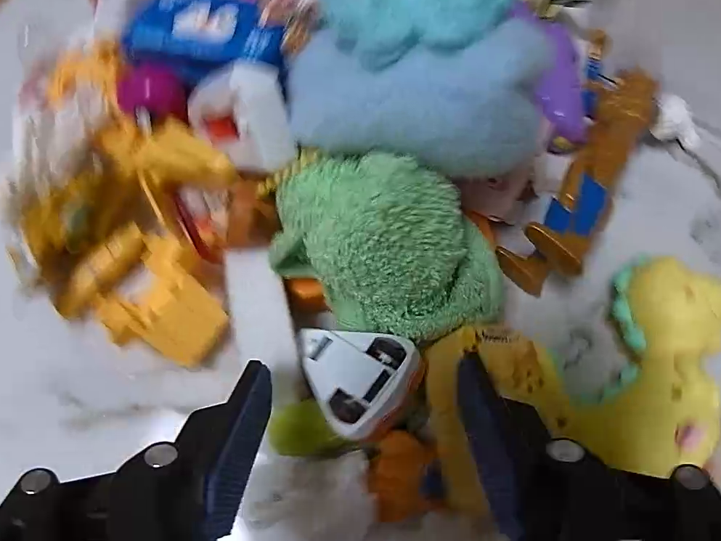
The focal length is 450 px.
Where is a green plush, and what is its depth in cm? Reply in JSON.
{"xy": [381, 250], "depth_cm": 11.9}
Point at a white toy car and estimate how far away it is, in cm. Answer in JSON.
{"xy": [360, 373], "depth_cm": 12.7}
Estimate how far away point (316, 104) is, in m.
0.13
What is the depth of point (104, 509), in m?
0.06
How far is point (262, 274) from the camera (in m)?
0.15
